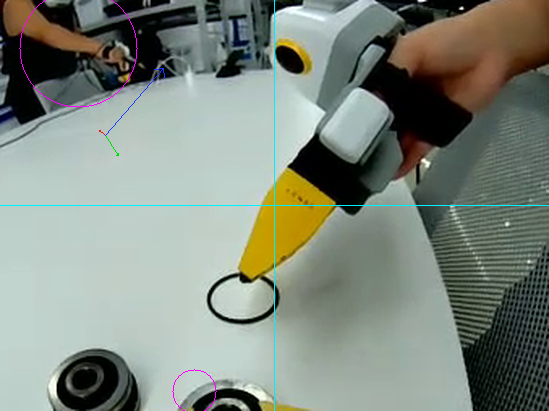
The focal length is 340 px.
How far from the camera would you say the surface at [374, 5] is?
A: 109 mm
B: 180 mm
B
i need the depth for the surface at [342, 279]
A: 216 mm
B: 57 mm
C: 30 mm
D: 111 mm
A
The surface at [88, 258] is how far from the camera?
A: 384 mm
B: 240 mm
B
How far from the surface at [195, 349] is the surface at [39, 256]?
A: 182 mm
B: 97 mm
A
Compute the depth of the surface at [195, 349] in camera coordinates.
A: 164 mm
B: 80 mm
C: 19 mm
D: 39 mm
A
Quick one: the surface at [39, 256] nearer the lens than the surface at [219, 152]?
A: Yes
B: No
A
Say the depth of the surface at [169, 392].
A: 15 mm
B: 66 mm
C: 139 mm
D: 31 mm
C
